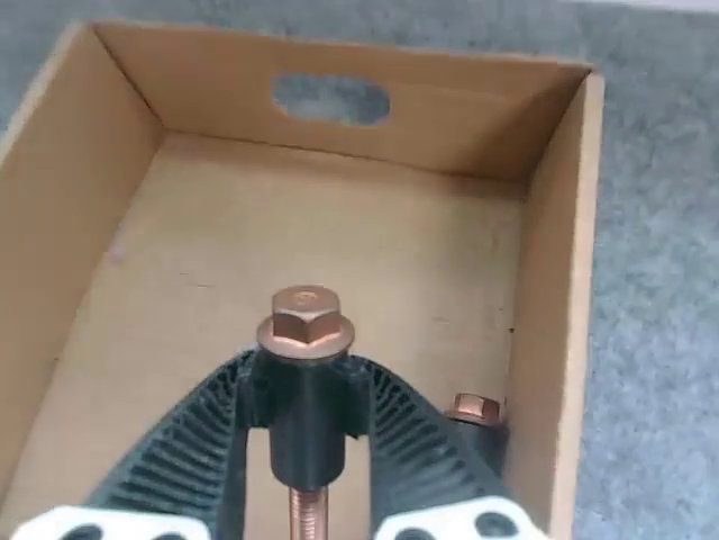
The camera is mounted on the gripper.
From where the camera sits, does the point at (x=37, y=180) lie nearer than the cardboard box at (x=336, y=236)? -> yes
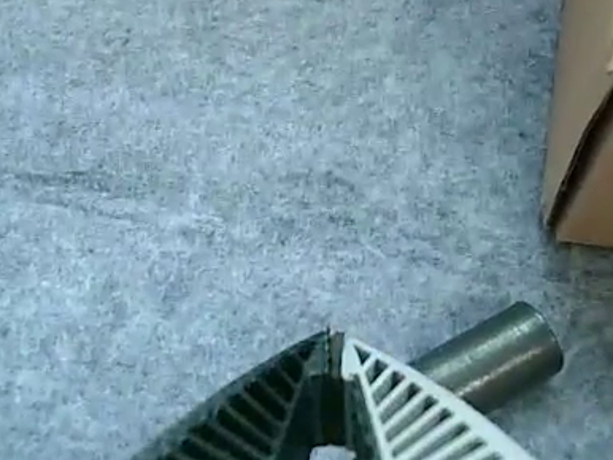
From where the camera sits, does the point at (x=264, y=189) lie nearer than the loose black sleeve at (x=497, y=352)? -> no
